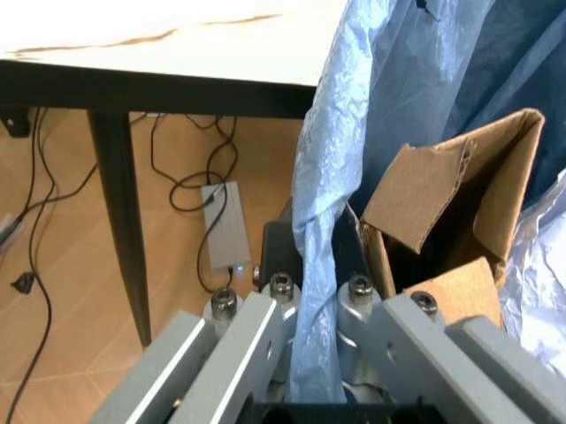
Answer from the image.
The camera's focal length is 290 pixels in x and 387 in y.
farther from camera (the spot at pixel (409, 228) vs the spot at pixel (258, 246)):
The spot at pixel (258, 246).
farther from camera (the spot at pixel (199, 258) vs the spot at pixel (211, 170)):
The spot at pixel (211, 170).
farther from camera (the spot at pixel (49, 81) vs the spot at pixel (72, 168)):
The spot at pixel (72, 168).
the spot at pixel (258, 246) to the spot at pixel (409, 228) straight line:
94.6 cm.
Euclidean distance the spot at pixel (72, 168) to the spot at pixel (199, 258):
55.6 cm.
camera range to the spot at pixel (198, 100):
25.4 cm.
